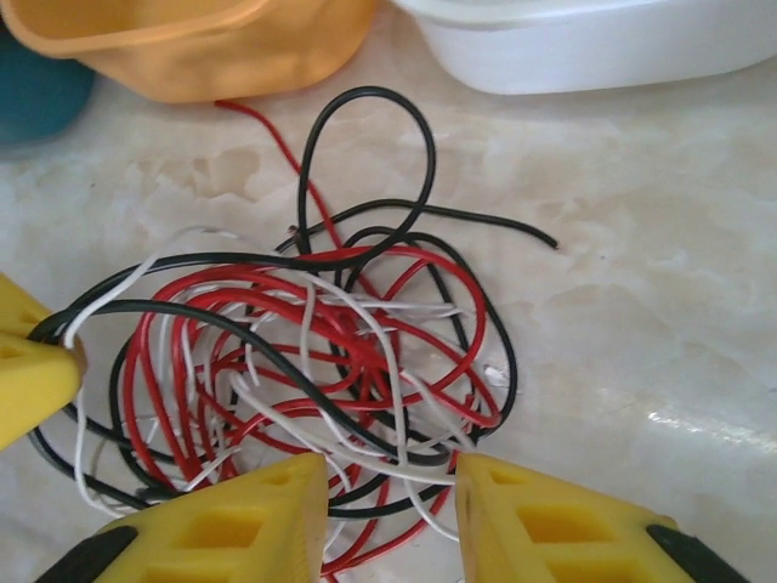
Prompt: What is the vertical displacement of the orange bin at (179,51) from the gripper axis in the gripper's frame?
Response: Up 7.8 cm.

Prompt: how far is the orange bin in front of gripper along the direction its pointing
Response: 13.3 cm.

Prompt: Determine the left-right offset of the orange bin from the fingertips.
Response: Left 7.9 cm.

